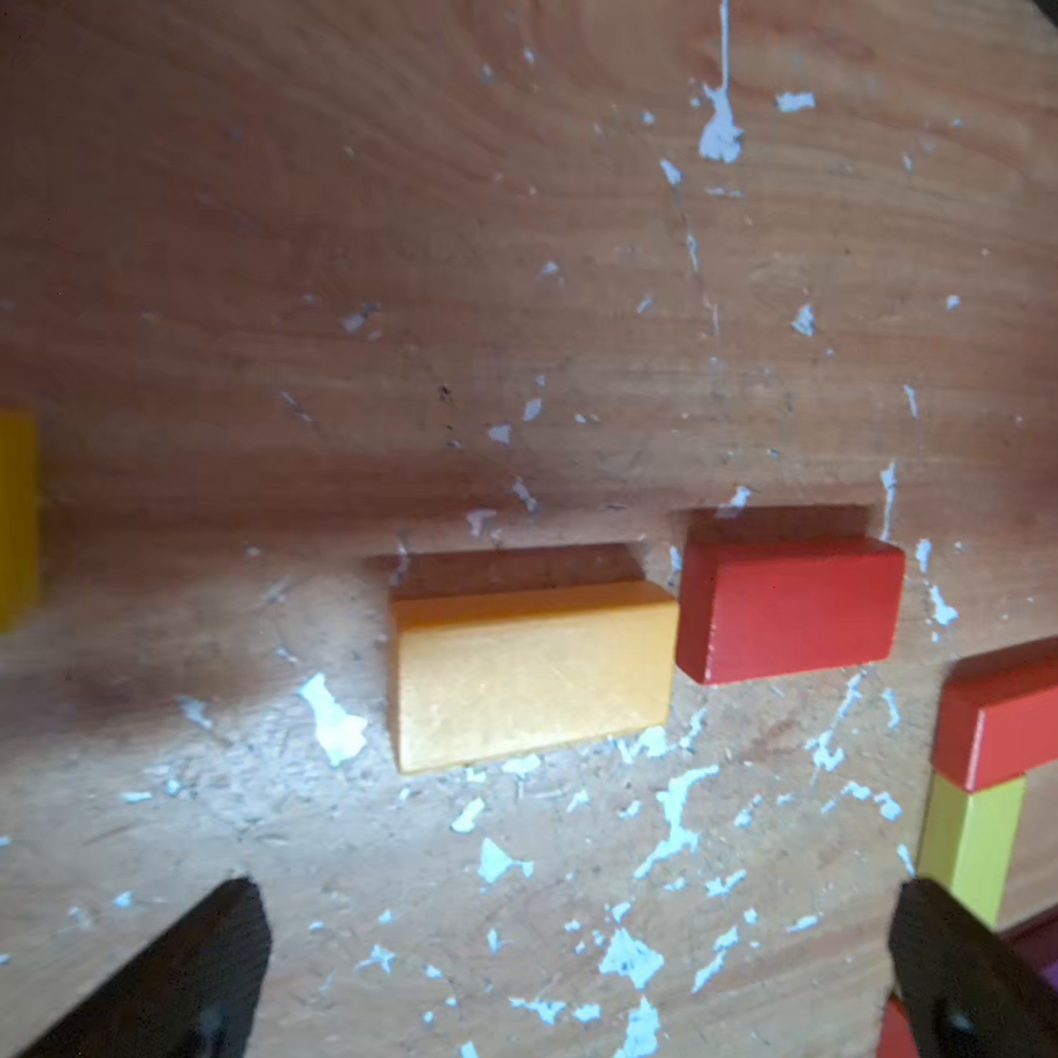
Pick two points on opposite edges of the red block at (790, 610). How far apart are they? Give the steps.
Actual size ≈ 3.1 cm
Edges: (788, 542), (793, 673)
Size in the image = √((793 - 788)² + (673 - 542)²) = 131 px
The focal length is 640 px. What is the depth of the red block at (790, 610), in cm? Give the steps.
Depth = focal length · actual size / size in the image = 640 · 3.1 / 131 = 15.1 cm
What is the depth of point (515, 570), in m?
0.14
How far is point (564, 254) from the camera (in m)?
0.13
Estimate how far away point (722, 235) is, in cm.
14.0
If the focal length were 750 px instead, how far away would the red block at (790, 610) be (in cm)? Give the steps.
Depth = focal length · actual size / size in the image = 750 · 3.1 / 131 = 17.7 cm
